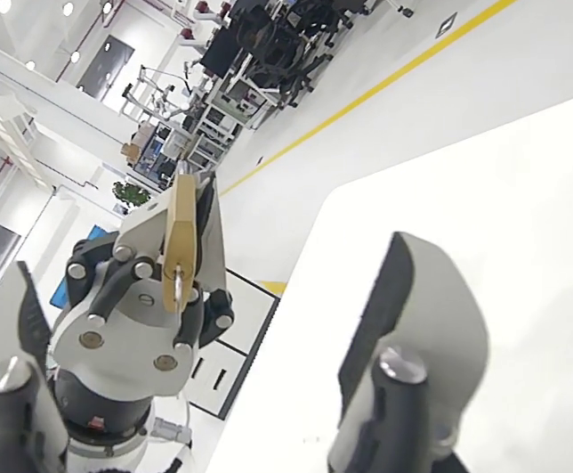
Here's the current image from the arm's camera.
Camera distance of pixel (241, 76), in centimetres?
484.2
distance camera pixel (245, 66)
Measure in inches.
188.1
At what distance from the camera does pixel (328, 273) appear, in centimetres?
60.1
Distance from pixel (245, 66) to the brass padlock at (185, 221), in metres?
5.008
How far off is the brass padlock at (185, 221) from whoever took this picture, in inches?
5.9
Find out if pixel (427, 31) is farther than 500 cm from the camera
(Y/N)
N
